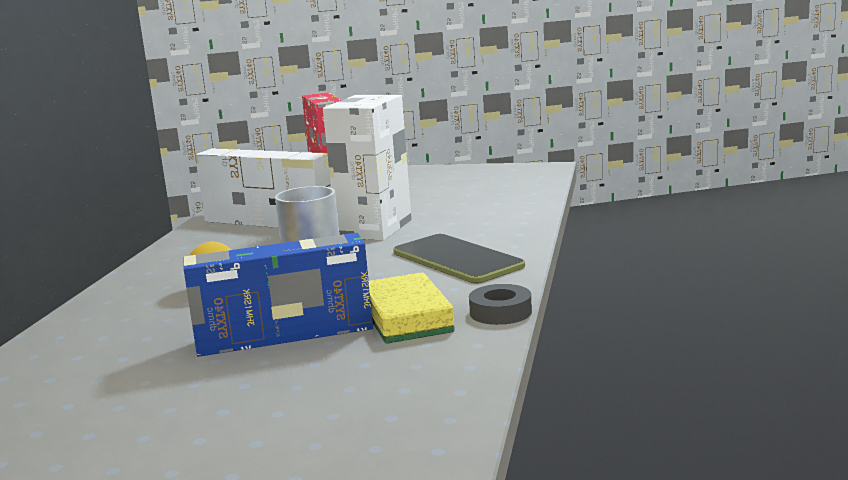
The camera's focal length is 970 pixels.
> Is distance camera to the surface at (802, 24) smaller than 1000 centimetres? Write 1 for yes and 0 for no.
1
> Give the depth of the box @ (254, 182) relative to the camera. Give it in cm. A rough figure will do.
130 centimetres
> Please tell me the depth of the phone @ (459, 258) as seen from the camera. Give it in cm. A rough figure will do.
111 centimetres
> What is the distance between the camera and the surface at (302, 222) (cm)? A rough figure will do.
111 centimetres
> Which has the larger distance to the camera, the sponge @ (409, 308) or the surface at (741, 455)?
The surface at (741, 455)
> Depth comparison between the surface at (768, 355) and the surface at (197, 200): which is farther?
The surface at (197, 200)
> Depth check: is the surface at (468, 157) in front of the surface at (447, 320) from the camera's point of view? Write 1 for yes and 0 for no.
0
